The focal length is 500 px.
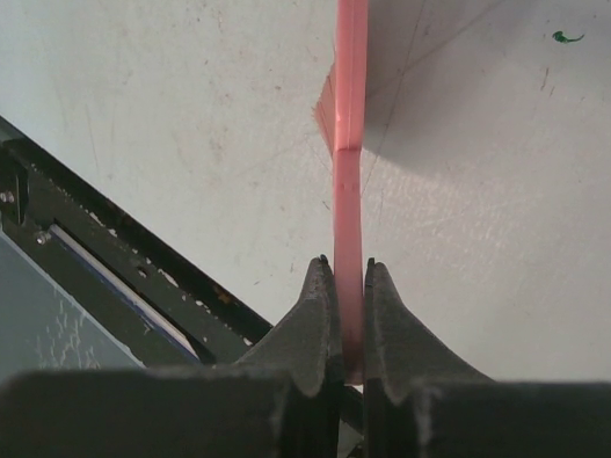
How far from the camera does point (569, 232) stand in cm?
22.3

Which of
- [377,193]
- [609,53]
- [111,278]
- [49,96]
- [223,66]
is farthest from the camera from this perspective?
[111,278]

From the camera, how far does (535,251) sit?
237mm

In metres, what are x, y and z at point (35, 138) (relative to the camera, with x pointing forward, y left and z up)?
(0.497, 0.253, 0.086)

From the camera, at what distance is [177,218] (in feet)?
1.324

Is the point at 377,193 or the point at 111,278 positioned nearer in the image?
the point at 377,193

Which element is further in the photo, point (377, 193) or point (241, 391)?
point (377, 193)

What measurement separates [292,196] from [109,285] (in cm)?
25.7

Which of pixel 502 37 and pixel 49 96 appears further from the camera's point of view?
pixel 49 96

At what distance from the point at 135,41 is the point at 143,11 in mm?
24

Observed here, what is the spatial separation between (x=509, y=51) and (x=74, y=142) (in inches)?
14.93

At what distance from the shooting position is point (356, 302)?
11.3 centimetres

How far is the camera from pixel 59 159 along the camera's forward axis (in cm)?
48.2

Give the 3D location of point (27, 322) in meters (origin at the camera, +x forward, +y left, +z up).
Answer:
(0.647, 0.335, -0.113)

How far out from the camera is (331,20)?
0.265m

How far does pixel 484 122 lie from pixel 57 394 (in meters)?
0.230

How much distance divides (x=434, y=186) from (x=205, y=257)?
20.5cm

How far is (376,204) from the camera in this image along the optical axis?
11.25 inches

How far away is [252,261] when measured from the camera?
367 mm

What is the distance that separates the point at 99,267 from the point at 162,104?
0.205 m

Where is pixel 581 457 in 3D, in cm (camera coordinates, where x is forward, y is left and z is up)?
(3.0, -1.7, -1.4)

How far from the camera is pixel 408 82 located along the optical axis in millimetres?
249

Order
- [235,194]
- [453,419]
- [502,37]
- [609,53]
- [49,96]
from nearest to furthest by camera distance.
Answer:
1. [453,419]
2. [609,53]
3. [502,37]
4. [235,194]
5. [49,96]
